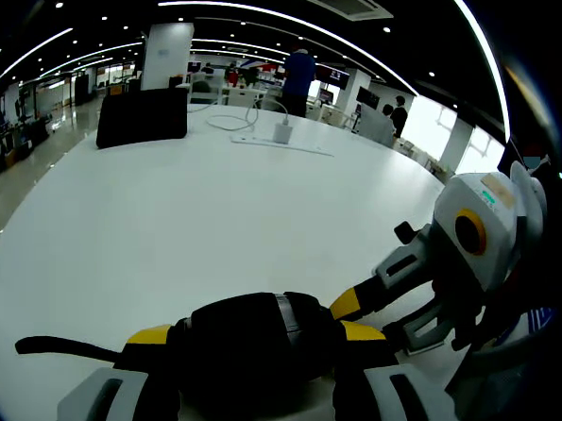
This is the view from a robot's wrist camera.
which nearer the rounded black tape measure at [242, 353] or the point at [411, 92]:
rounded black tape measure at [242, 353]
